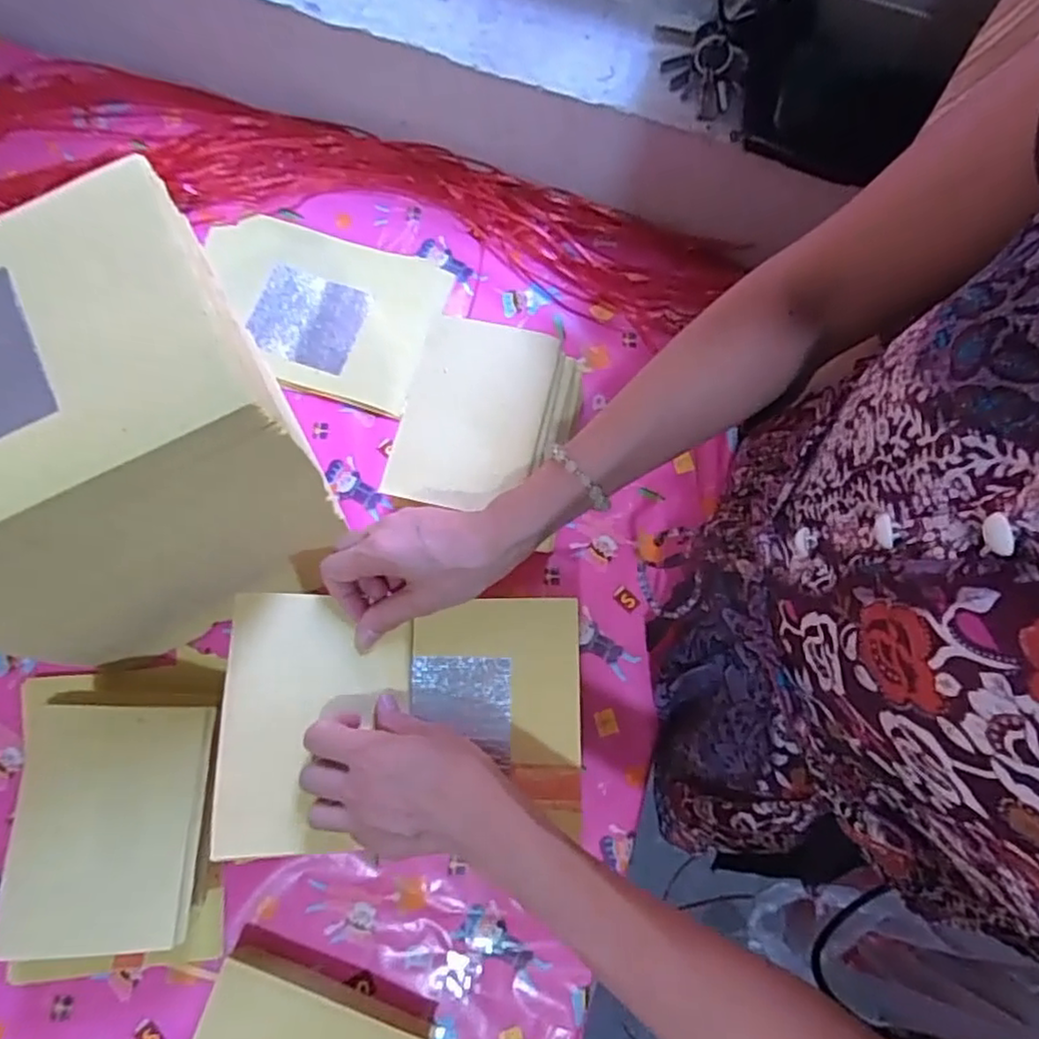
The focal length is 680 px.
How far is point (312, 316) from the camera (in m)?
0.674
